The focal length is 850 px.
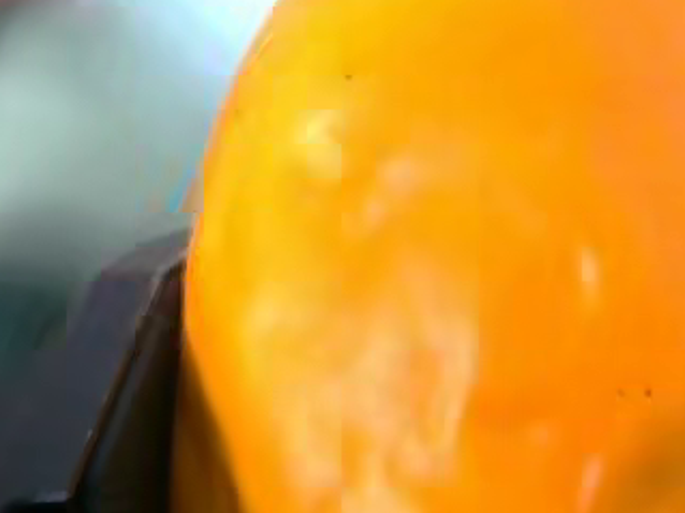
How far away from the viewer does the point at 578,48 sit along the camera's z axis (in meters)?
0.063

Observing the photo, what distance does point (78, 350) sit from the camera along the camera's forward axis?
0.068 metres

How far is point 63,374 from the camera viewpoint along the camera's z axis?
2.60 inches

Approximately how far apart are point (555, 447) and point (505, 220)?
1.6cm

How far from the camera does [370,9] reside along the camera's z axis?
0.067 meters

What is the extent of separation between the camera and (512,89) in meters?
0.062

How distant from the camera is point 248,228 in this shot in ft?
0.220

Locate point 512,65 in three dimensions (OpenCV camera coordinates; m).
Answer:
(0.013, -0.014, 0.062)

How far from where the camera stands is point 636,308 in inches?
2.34

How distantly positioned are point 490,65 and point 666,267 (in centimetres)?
2.0

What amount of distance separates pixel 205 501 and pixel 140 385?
0.011 metres

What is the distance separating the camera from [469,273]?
60 millimetres

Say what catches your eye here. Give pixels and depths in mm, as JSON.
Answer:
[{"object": "yellow fruit", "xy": [497, 288], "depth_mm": 60}]

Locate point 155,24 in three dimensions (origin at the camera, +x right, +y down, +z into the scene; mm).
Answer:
(-56, -70, 253)

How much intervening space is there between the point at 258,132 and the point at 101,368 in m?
0.022
